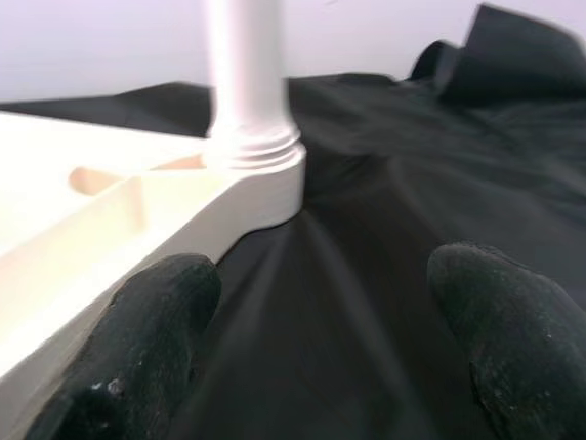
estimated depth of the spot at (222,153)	215mm.
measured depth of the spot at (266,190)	218mm.
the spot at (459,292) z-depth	87mm.
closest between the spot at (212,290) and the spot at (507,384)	The spot at (507,384).
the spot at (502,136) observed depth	329mm.
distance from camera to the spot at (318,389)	144mm.
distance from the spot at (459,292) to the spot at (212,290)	54mm.
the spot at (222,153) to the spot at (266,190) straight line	30mm.
